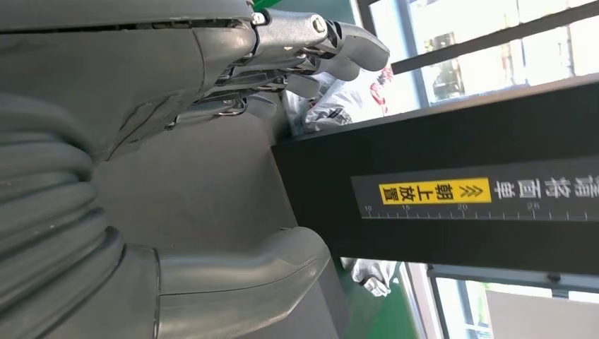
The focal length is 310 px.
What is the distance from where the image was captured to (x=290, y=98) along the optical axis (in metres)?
0.361

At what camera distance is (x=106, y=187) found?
18.5 centimetres
